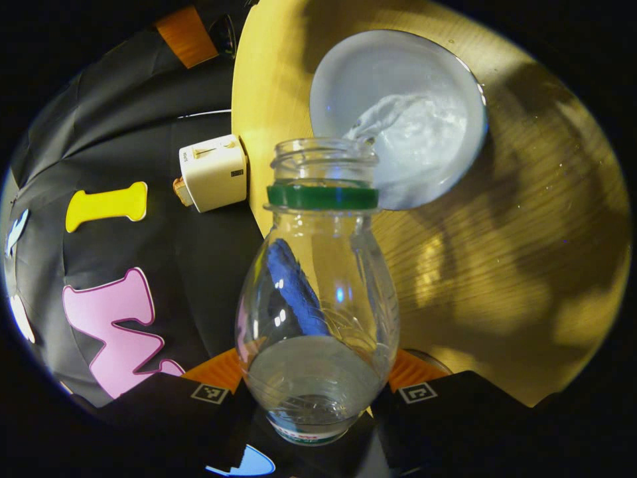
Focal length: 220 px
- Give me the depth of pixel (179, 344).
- 334 mm
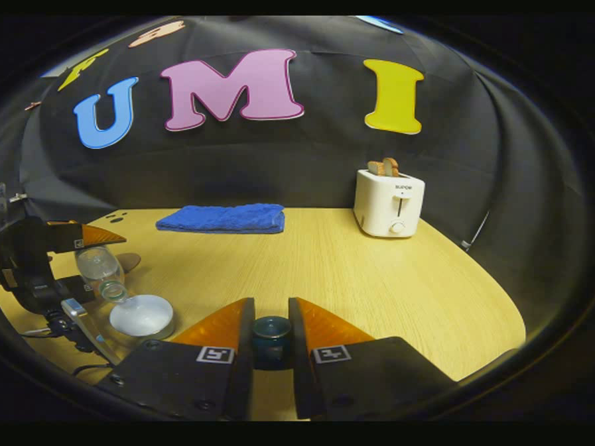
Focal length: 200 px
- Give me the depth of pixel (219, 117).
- 417 mm
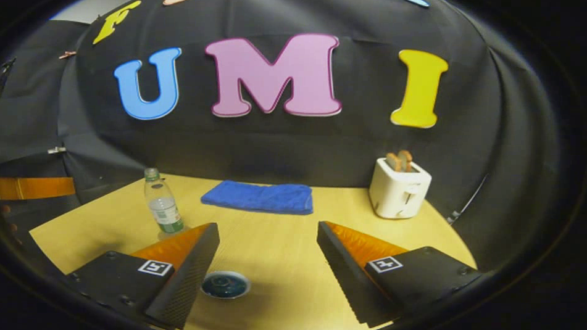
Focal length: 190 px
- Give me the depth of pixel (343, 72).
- 433 mm
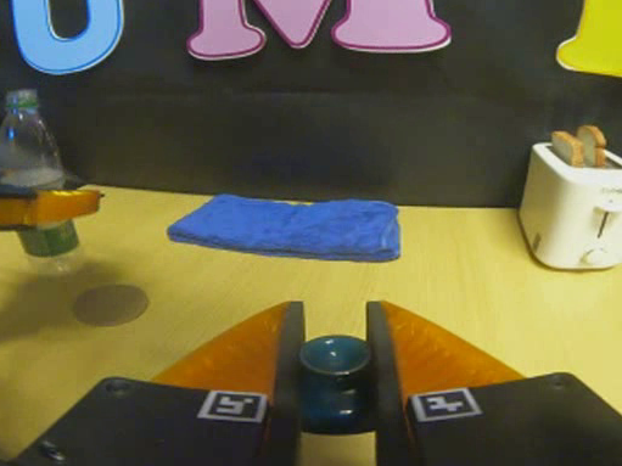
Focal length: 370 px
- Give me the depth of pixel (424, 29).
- 391 mm
